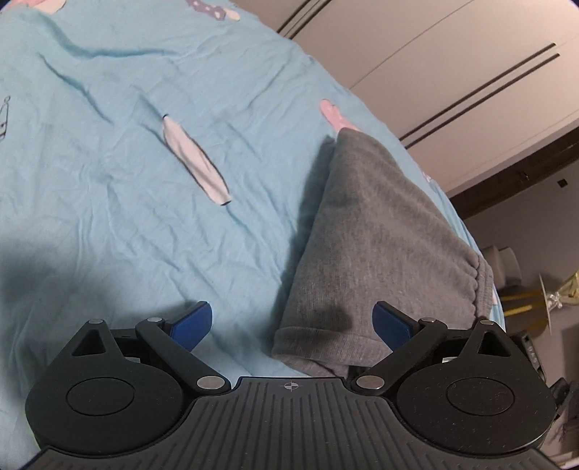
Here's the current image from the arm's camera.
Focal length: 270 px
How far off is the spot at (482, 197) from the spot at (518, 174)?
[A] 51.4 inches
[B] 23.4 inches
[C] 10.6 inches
B
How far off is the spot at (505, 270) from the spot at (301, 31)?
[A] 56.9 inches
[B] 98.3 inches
B
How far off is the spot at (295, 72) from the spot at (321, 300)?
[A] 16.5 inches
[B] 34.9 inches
A
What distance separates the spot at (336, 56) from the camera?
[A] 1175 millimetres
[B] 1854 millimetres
A
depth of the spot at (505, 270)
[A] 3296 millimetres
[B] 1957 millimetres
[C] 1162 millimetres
B
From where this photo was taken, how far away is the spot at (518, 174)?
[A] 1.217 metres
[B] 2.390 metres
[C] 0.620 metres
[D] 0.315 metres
B
